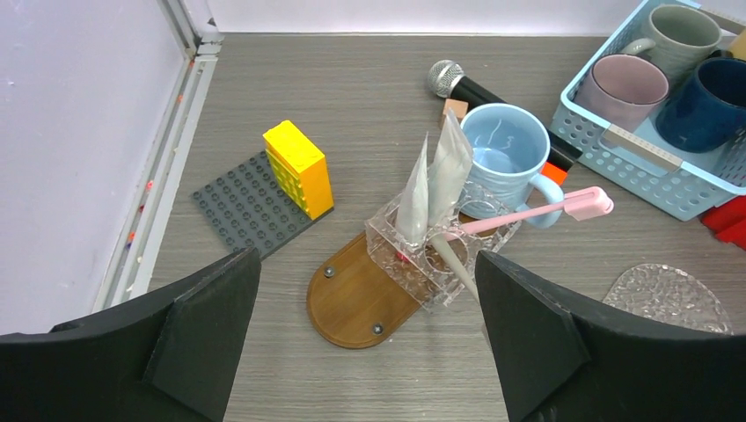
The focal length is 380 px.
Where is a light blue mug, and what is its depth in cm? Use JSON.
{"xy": [506, 134], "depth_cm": 41.8}
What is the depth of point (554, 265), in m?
0.429
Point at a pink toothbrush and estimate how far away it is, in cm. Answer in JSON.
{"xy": [586, 204], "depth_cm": 26.5}
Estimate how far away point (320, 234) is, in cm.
44.9
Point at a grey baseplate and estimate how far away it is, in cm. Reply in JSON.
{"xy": [255, 217], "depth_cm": 45.0}
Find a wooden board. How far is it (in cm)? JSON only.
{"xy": [358, 302], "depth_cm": 38.3}
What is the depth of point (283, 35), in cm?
62.4
